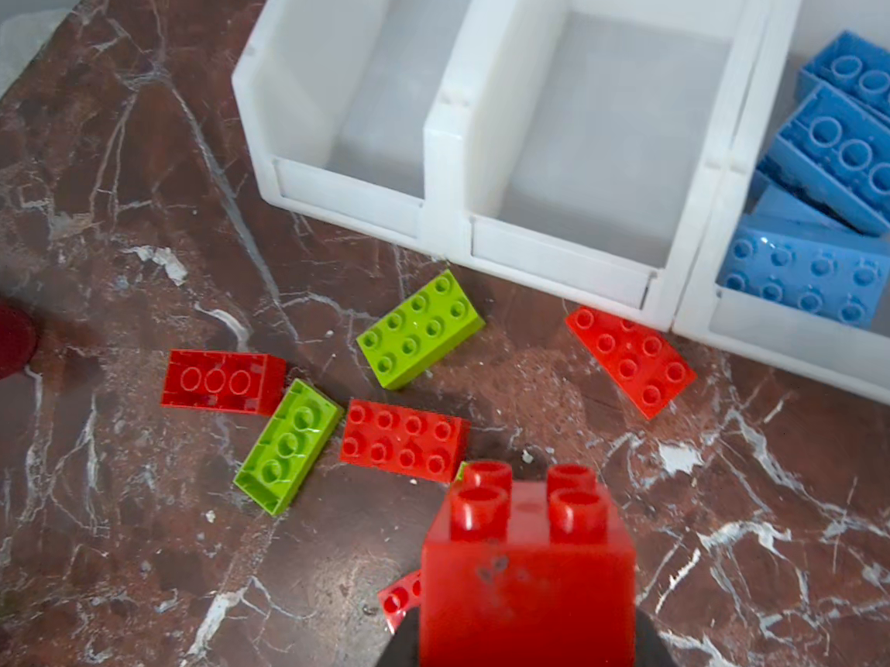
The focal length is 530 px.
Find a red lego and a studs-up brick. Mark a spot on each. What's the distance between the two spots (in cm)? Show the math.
Red lego: at (632, 352), depth ≈ 26.3 cm
Studs-up brick: at (410, 441), depth ≈ 27.4 cm
Offset across the image ≈ 12.2 cm
Depth offset = 27.4 − 26.3 = 1.1 cm
Total distance = √(offset across the image² + depth offset²) = √(12.2² + 1.1²) = 12.2 cm
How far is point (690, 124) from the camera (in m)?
0.297
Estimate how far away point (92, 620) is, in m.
0.306
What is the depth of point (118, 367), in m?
0.338
